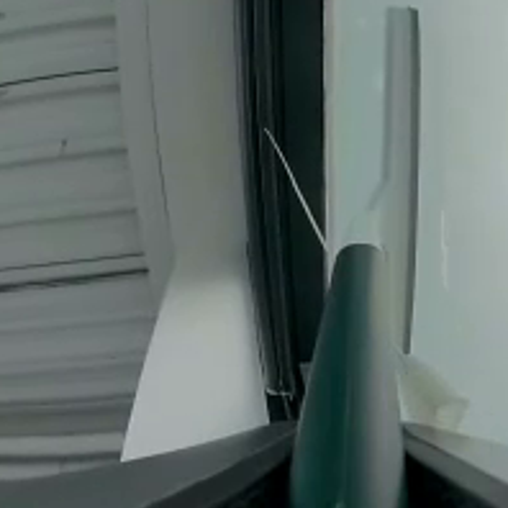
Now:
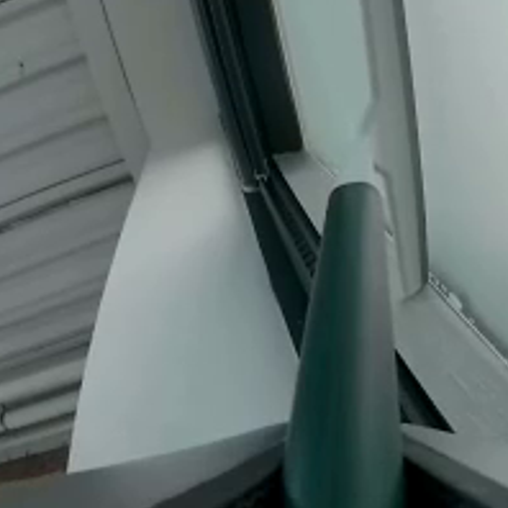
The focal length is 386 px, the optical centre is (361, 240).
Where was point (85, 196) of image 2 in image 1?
[99, 278]
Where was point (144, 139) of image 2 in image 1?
[170, 245]
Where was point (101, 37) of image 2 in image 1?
[146, 141]
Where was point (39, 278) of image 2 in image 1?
[38, 342]
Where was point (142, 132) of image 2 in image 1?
[168, 238]
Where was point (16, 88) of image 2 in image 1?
[53, 162]
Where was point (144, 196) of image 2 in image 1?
[165, 335]
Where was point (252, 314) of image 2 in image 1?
out of view
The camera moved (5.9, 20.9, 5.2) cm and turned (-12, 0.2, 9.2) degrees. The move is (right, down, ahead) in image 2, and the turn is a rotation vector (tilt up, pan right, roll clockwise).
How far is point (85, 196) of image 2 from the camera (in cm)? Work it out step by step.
Match in image 1: (99, 278)
Lens distortion: too large to triangulate
Depth ~ 138.0 cm
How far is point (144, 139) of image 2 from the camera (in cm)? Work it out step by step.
Match in image 1: (170, 245)
Lens distortion: too large to triangulate
Depth ~ 121.6 cm
